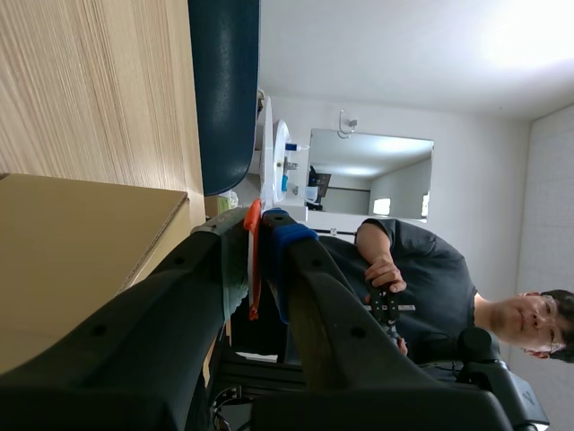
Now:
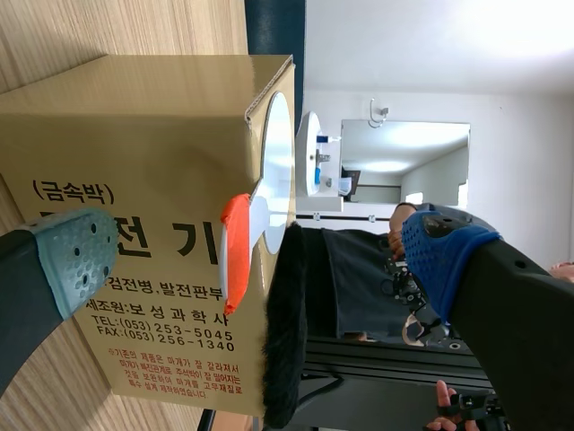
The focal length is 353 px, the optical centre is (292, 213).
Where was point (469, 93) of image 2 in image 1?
[434, 110]
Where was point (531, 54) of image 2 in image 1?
[491, 79]
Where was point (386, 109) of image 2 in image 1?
[354, 121]
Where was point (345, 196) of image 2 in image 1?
[311, 204]
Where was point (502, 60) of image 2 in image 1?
[465, 82]
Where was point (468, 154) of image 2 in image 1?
[431, 168]
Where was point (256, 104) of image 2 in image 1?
hidden
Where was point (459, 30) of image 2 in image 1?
[425, 53]
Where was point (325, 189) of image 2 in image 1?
[291, 197]
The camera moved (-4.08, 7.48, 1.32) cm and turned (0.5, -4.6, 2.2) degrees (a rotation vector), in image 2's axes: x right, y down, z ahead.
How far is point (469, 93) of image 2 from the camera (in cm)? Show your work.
Same point in image 1: (434, 110)
Lens distortion: small
Corrected for the turn = (434, 110) rotated by (-0.5, 4.6, -2.2) degrees = (463, 104)
Shift in y = 104 − 93 = 11 px
Pixels from centre = 104 − 213 = -109 px
Depth = (focal length × move down − pixels from centre × move ahead) / shift = (353 × 7.48 − (-109) × 1.32) / 11 = (2640.44 − (-143.88)) / 11 = 2784.32 / 11 = 253.1 cm
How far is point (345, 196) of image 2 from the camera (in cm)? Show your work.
Same point in image 1: (311, 204)
Lens distortion: small
Corrected for the turn = (311, 204) rotated by (-0.5, 4.6, -2.2) degrees = (339, 206)
Shift in y = 206 − 196 = 10 px
Pixels from centre = 206 − 213 = -7 px
Depth = (focal length × move down − pixels from centre × move ahead) / shift = (353 × 7.48 − (-7) × 1.32) / 10 = (2640.44 − (-9.24)) / 10 = 2649.68 / 10 = 265.0 cm
